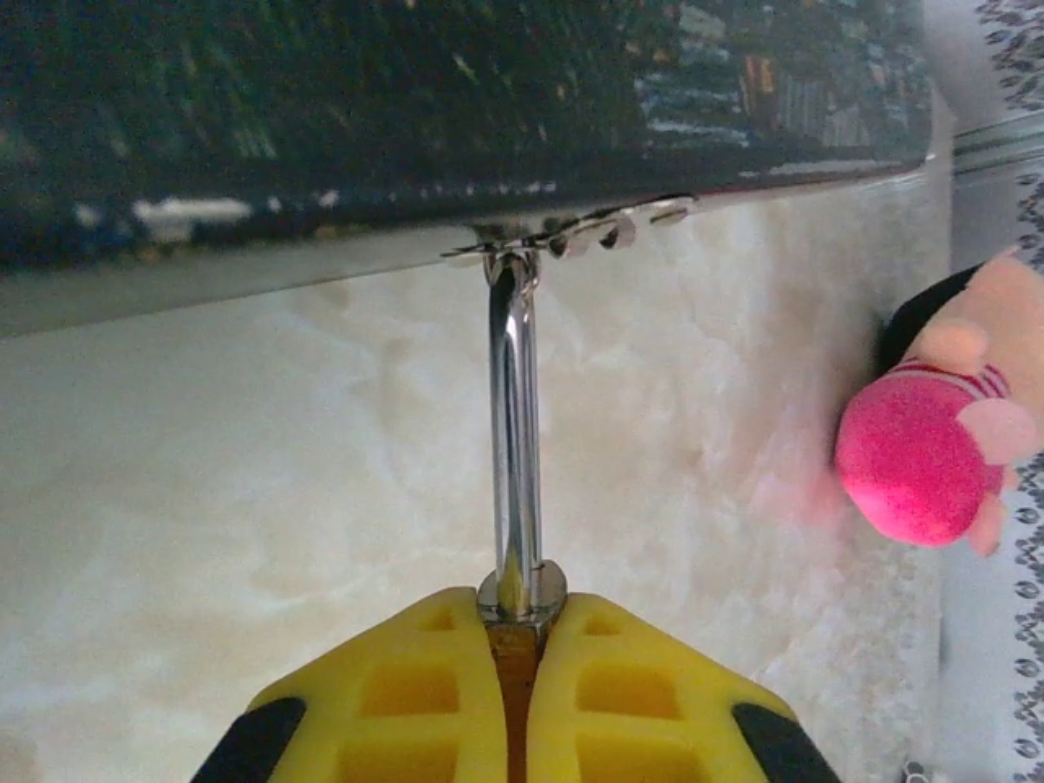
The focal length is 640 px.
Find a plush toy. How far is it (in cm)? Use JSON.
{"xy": [933, 436], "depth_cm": 28.9}
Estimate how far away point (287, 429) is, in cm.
12.8
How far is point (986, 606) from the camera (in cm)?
52.8
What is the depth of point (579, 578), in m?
0.190
